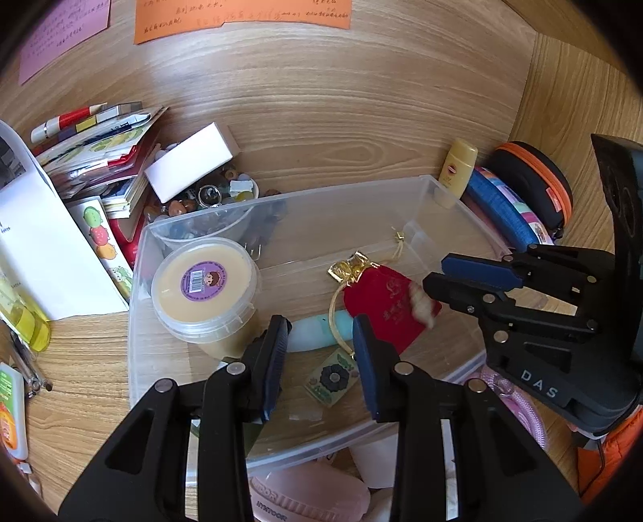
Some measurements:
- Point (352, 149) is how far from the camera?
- approx. 0.27 m
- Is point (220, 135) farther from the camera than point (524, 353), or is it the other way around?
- point (220, 135)
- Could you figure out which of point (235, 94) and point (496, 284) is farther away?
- point (235, 94)
